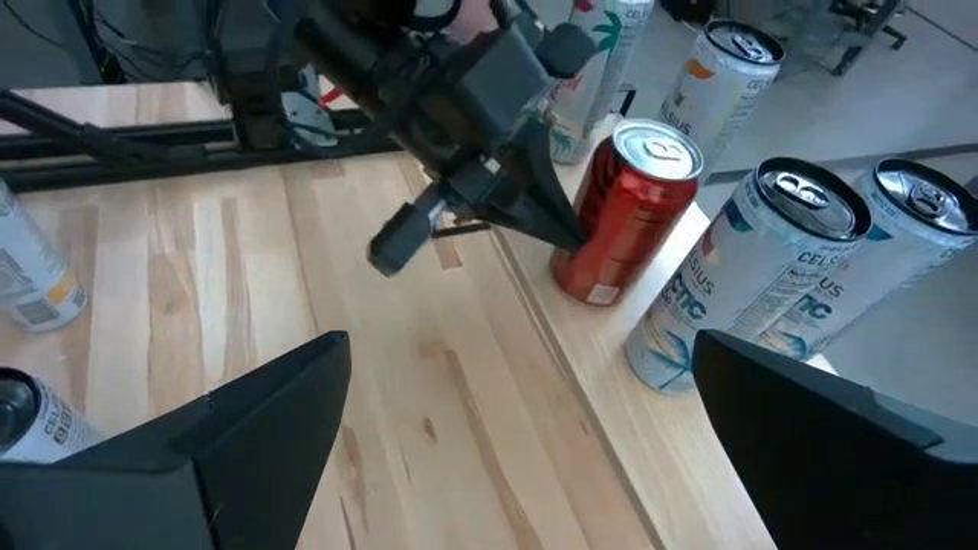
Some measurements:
With pixel x growing to the right, is the lid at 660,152's x-coordinate larger or smaller than the gripper's in the camera image? Larger
On a slide of this picture viewed from its printed side, which way from the pale can at 789,228 is the red can at 636,193, left or right? Left
Does hugging the right side of the frame give less or more clearance from the lid than hugging the left side? Less
Between the pale can at 789,228 and the red can at 636,193, which would min() with key set to pixel x return, the red can at 636,193 or the pale can at 789,228? The red can
